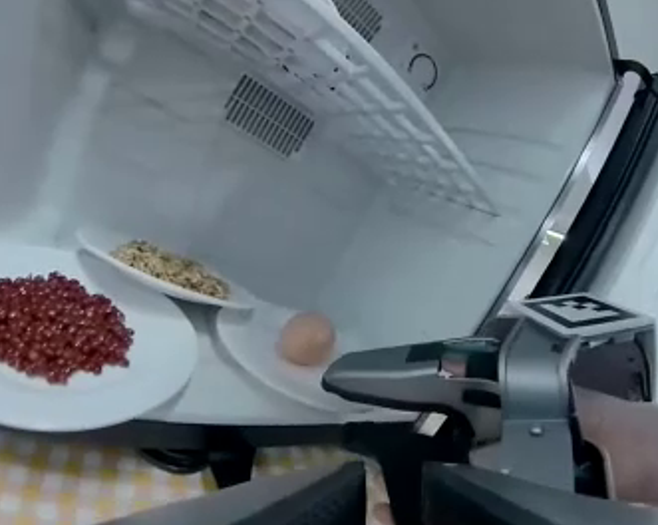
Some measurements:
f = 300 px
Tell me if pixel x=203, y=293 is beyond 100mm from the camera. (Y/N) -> Y.
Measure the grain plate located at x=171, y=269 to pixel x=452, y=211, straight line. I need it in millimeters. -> 267
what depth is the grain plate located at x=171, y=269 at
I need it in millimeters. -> 230
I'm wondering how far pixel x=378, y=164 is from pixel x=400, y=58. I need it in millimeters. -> 137
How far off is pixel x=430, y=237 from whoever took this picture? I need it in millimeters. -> 315
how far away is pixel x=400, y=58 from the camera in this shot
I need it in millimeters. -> 333
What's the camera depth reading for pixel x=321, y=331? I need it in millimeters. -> 238
